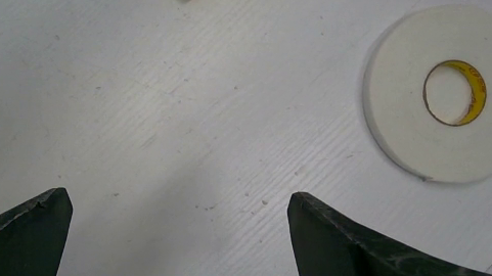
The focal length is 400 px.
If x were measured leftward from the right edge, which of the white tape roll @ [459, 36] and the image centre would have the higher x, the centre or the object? The centre.
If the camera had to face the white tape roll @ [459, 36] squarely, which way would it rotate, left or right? Right.
